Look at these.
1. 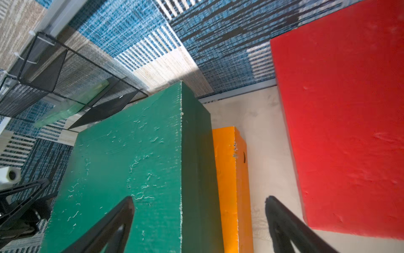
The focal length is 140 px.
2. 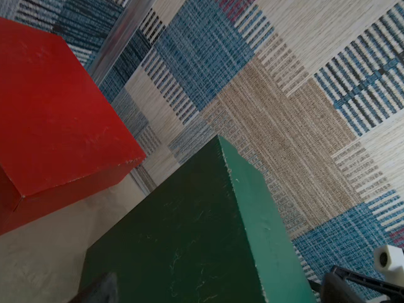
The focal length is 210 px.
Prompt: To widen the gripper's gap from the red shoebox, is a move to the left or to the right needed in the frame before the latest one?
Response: left

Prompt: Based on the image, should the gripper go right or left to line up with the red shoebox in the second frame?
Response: left

